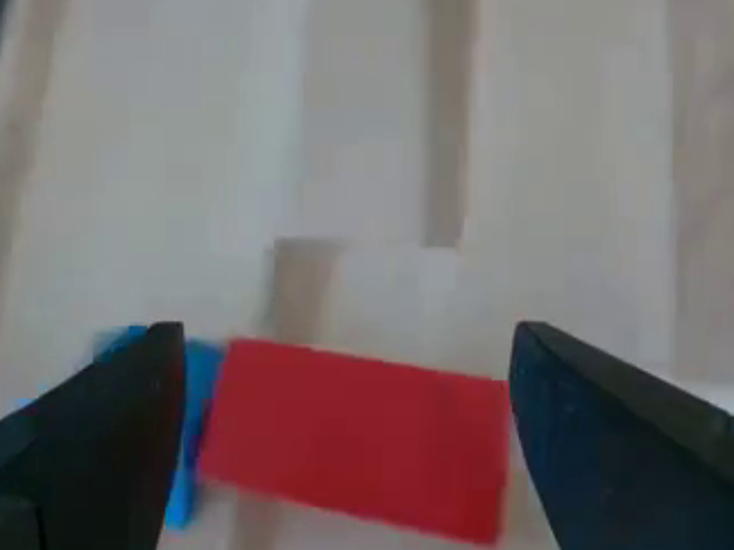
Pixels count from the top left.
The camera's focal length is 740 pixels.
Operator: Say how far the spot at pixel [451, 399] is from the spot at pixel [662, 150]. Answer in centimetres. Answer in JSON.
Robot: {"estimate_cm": 7.8}
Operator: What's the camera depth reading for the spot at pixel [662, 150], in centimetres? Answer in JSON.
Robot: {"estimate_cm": 17.1}
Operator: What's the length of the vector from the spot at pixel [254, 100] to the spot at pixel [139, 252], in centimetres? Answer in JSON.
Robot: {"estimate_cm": 5.1}
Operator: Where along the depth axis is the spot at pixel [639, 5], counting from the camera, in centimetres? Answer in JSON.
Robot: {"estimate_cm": 18.3}
